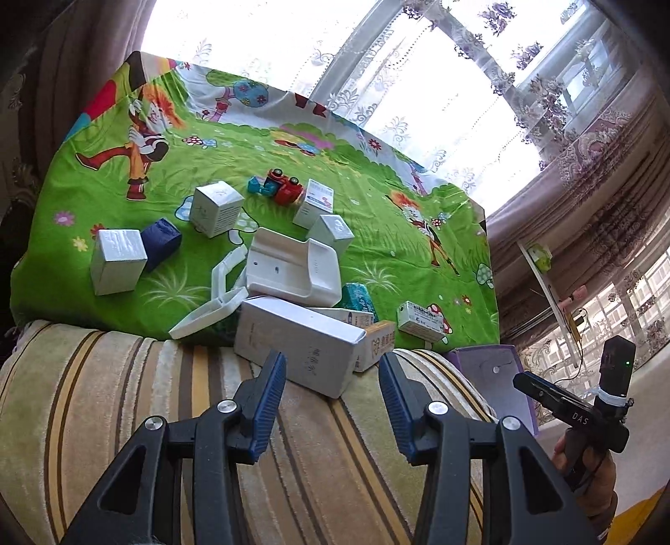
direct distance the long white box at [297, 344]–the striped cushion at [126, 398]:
11 cm
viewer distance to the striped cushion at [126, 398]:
10 cm
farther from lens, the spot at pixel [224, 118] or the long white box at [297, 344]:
the spot at pixel [224, 118]
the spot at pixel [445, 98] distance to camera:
61 cm
